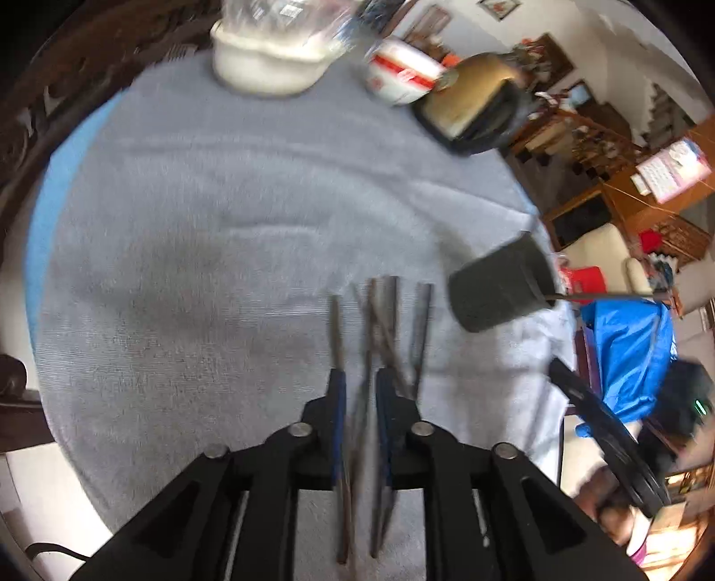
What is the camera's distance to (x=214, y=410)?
149 mm

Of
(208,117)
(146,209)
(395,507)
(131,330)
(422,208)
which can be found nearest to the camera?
(131,330)

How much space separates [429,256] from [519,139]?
3.23 meters

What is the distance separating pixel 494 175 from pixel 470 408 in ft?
1.58

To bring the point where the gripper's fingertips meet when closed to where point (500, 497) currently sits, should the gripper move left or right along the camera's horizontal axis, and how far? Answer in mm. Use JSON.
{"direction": "right", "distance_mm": 36}

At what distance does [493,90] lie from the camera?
0.29 meters

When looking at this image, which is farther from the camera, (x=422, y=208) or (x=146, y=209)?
(x=422, y=208)

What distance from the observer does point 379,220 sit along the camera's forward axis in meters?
0.27

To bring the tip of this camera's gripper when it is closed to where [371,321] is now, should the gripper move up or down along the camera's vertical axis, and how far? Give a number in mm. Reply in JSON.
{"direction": "up", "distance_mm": 23}

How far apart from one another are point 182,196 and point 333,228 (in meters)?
0.14

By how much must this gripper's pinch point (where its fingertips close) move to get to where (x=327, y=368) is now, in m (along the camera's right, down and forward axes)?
(-0.021, 0.010, 0.064)

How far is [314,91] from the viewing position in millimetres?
303

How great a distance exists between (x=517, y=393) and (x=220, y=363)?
33.0 cm

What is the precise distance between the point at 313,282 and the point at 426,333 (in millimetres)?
114

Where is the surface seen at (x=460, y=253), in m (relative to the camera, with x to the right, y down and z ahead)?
(0.127, -0.066, 0.317)

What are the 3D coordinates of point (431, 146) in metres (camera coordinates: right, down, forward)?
(0.123, -0.264, 0.385)

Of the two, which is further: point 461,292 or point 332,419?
point 461,292

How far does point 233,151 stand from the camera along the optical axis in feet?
0.70

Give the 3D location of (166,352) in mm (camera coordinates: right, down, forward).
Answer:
(-122, 30, 144)

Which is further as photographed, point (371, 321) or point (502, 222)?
point (502, 222)

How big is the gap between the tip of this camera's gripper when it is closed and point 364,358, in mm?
81

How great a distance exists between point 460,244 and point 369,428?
246 mm

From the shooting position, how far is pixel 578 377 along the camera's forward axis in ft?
0.51

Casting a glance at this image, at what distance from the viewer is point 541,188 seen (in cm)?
214.3

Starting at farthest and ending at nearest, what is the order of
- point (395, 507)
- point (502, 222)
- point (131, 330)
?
1. point (502, 222)
2. point (395, 507)
3. point (131, 330)

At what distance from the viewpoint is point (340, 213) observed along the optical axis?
0.808 ft

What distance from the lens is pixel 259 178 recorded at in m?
0.22
